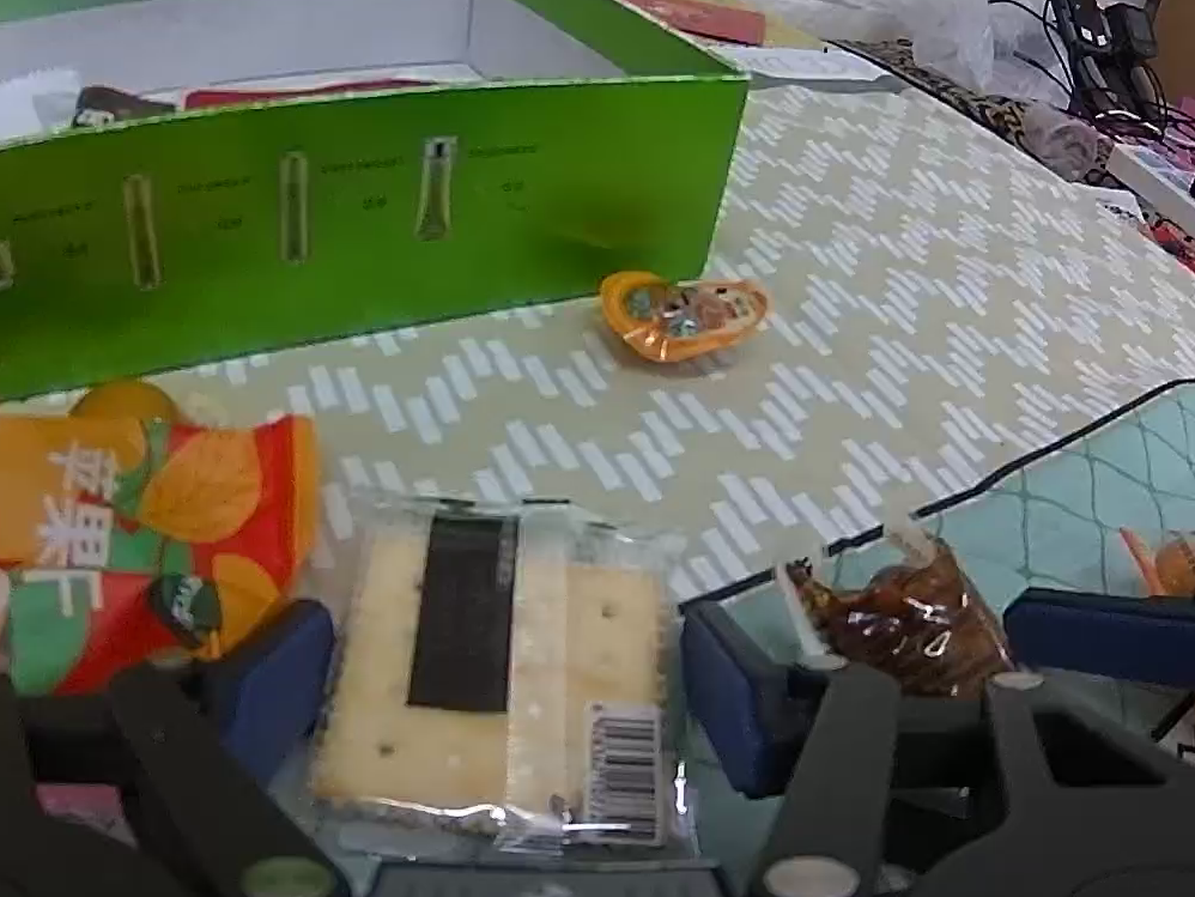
Which direction of camera yaw, left or right, would take the orange fruit-snack bag at pixel 84,556 farther from the middle of the image?
right

If the goal is to get the orange fruit-snack bag at pixel 84,556 farther from the photo's vertical midline, should I tap its right or left side?
right

To group a napkin with the green box at pixel 240,207, which side of the photo, right or left, should it be placed on?
left

